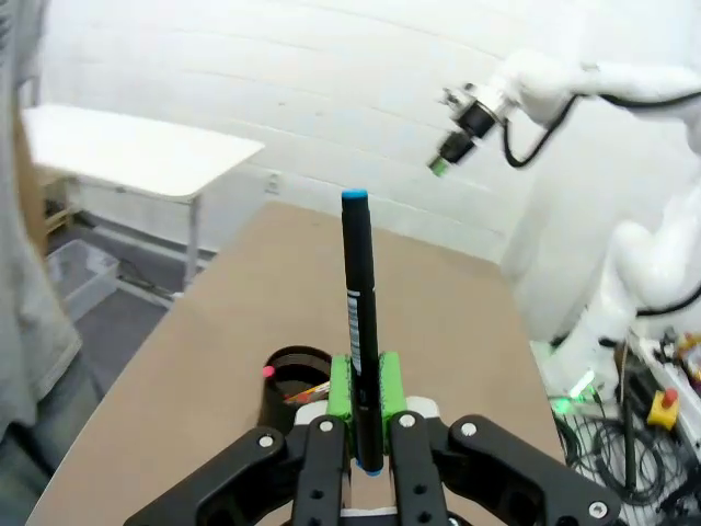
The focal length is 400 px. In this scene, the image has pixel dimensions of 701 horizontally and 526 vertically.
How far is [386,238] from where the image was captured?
35.26 inches

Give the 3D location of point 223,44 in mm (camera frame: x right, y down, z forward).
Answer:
(-595, -1057, 1606)

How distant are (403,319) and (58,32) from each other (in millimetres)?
2532

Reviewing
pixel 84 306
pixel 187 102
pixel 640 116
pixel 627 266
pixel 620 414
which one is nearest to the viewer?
pixel 640 116

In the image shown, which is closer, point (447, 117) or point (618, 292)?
point (618, 292)

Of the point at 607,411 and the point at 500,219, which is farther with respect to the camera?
the point at 500,219

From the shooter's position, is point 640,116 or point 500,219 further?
point 500,219

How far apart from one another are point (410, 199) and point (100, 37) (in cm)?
192.7

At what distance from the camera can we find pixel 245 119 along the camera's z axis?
1784mm

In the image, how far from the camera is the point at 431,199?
185.7 centimetres

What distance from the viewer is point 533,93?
63.2 centimetres

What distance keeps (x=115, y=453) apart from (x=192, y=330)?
0.213 meters

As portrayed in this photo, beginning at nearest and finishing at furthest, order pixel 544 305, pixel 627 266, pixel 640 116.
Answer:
pixel 640 116 → pixel 627 266 → pixel 544 305

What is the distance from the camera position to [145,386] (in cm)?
41.3

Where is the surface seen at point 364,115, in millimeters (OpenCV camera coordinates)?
(65, -692, 1712)

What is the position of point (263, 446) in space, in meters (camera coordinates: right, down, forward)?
(-0.022, 0.046, 0.094)

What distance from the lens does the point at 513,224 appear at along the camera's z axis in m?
1.835

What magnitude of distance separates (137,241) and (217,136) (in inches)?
48.82

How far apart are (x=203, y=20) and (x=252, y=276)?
5.222 ft

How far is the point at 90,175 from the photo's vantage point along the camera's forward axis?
83.3 centimetres

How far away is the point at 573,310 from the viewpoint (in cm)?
200.4

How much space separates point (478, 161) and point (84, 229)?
2.384 meters

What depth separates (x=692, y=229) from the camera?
1.766ft
